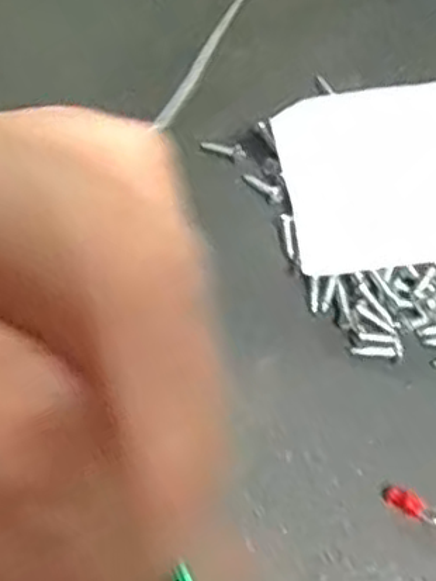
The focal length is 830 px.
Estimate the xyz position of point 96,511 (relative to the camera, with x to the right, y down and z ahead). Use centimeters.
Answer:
(-1.0, 1.8, 6.8)

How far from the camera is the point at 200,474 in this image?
0.080 metres

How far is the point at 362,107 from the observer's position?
0.227 metres

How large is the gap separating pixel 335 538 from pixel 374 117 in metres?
0.111

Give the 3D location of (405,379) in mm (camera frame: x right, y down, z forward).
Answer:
(52, 24, 236)

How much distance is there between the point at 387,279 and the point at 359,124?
4.6 centimetres

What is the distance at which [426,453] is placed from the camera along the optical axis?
22.7cm

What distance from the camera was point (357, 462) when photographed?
22.5 centimetres

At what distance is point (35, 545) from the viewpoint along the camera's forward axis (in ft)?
0.204

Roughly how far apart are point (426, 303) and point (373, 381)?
2.8 cm

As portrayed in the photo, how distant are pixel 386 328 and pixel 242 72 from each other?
0.102 m

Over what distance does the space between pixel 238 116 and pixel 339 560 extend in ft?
0.460

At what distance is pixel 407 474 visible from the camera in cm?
22.4

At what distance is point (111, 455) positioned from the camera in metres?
0.073

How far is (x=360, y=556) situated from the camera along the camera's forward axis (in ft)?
0.711

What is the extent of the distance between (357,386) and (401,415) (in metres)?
0.014

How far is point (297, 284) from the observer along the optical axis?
248mm

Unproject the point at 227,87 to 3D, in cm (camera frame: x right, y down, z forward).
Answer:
(0.3, -6.8, 27.4)
